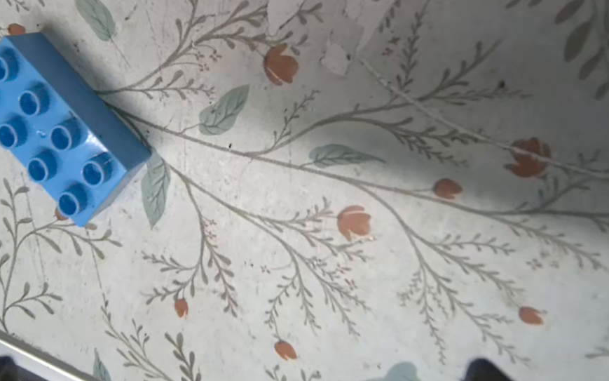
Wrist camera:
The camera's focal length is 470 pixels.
Tell me how far into the scene point (373, 374) sits, measured from the camera. Answer in mm. Return JSON. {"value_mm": 190}
i need the depth for point (151, 220)
Answer in mm. Return JSON. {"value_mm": 184}
Let me know the depth of point (550, 142). Answer in mm. Return JSON. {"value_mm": 153}
